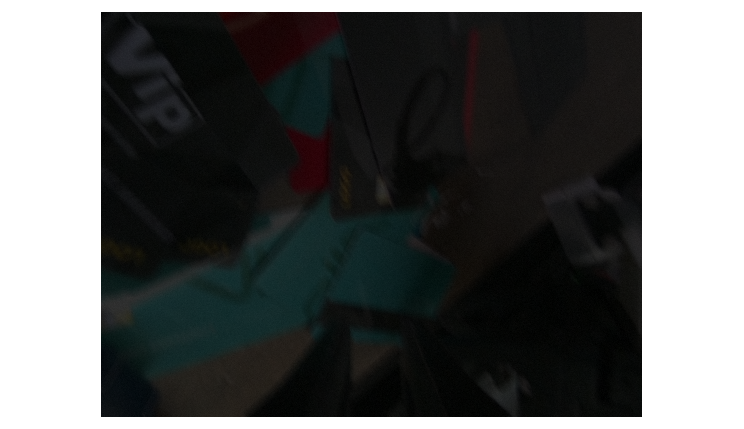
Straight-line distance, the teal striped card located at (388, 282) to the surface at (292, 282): 5 cm.
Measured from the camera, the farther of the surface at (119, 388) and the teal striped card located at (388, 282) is the teal striped card located at (388, 282).
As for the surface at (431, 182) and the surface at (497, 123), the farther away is the surface at (497, 123).
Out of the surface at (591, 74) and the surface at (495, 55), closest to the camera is the surface at (495, 55).
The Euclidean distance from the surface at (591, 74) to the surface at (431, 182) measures 17 cm.
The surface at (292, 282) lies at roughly 13 cm from the camera.
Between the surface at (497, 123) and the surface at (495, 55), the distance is 4 cm.
